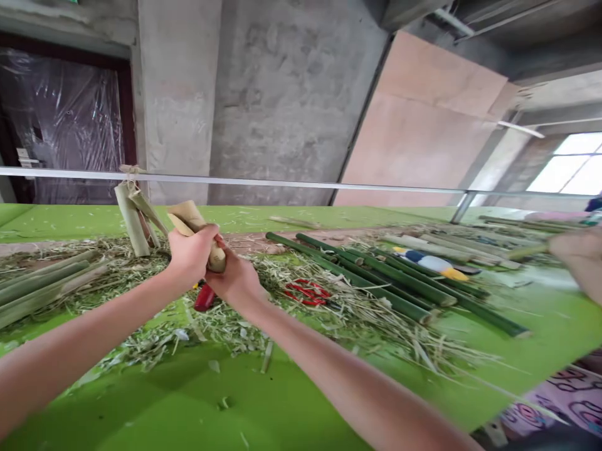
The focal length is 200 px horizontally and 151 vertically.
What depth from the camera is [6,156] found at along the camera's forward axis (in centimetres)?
79.8

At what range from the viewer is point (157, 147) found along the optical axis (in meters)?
1.198

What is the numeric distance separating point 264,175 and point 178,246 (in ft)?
8.070

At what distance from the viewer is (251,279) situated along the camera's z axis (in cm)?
27.3

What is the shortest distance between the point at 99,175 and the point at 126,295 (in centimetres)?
48.0

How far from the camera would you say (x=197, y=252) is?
214 mm

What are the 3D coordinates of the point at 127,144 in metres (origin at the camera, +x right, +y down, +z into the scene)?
(-1.424, -0.947, 1.305)

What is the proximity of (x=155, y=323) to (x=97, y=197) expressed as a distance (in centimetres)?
198.9

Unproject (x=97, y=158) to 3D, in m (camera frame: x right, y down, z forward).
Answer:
(-1.694, -0.794, 1.231)

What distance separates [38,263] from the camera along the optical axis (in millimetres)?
278

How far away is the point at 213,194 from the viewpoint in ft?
7.145

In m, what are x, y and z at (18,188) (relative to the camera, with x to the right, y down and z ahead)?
(-2.215, -0.414, 0.906)

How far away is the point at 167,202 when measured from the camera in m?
1.472

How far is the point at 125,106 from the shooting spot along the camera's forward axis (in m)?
1.179

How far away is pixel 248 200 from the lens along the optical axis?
2.523 meters

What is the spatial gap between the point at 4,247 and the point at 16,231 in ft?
0.542

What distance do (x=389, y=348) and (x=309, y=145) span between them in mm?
2933
